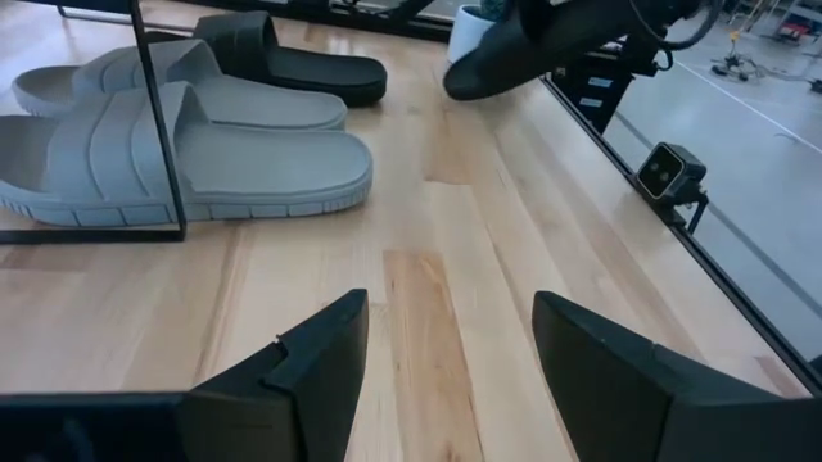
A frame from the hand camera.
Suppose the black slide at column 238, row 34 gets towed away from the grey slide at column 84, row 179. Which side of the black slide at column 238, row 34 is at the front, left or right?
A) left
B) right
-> B
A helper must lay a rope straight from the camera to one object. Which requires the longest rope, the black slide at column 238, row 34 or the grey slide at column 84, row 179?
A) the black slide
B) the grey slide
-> A
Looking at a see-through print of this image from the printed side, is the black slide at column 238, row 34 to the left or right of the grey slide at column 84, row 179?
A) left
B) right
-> B
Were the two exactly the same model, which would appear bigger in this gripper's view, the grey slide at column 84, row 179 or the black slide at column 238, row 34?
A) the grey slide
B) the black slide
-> A
